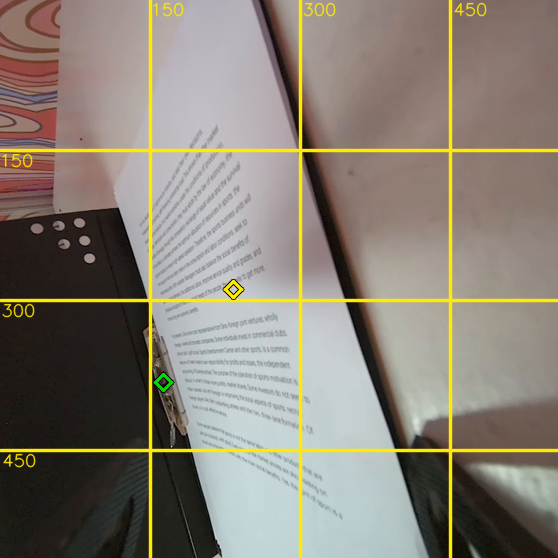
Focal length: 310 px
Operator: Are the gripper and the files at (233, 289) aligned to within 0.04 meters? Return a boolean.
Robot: True
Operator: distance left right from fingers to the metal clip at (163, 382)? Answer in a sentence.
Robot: I need to move sideways to line up with the metal clip at (163, 382), and the move is 0.089 meters to the left.
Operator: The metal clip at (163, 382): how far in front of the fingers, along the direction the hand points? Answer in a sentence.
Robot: Along the gripper's pointing direction, the metal clip at (163, 382) lies ahead of the fingertips by 0.132 meters.
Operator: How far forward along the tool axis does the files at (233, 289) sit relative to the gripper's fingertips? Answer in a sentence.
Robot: Along where the gripper points, the separation between its tips and the files at (233, 289) is 0.075 meters.
